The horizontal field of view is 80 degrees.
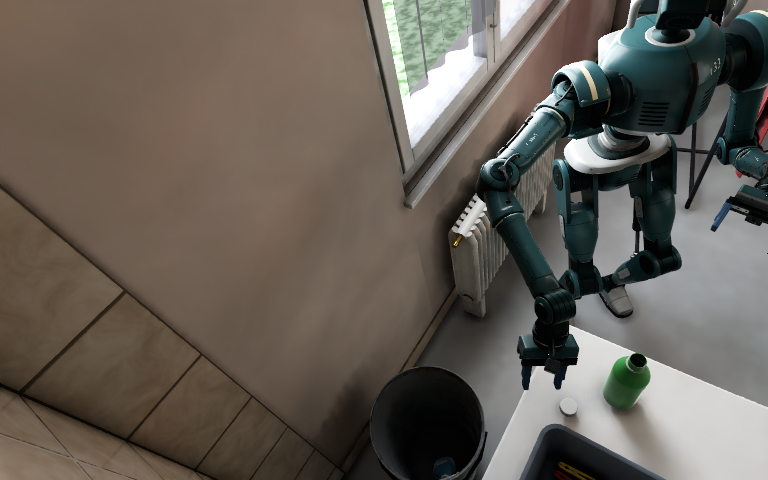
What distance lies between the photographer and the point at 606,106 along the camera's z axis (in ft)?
3.631

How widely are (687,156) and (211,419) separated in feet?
8.645

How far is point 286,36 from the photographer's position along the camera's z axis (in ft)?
2.846

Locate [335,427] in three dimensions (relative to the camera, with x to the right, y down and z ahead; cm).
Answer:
(-17.3, 66.9, 162.5)

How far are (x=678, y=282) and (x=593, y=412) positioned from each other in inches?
53.59

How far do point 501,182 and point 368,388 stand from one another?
3.569ft

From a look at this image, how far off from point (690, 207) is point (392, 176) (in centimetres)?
175.3

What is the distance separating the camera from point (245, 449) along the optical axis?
120.4cm

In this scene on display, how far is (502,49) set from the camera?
1759mm

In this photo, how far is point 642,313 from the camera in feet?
6.515

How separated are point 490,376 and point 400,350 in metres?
0.412

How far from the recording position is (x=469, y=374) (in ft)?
6.473

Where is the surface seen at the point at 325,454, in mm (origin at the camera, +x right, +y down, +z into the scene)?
(-210, 768, 1632)

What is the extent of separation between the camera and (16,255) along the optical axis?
2.014 feet

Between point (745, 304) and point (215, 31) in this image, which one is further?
point (745, 304)

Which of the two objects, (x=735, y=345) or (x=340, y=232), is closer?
(x=340, y=232)

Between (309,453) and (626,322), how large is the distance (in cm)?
142.3

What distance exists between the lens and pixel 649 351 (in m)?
1.881

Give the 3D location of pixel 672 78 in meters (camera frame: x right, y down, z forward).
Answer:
(0.646, -0.362, 1.020)

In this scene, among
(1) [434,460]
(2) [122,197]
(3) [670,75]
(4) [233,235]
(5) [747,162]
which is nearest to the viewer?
(2) [122,197]

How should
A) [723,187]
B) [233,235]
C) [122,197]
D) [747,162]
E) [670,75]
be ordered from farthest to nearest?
[723,187], [747,162], [670,75], [233,235], [122,197]

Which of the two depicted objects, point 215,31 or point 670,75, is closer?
point 215,31

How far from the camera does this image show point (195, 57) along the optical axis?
733mm
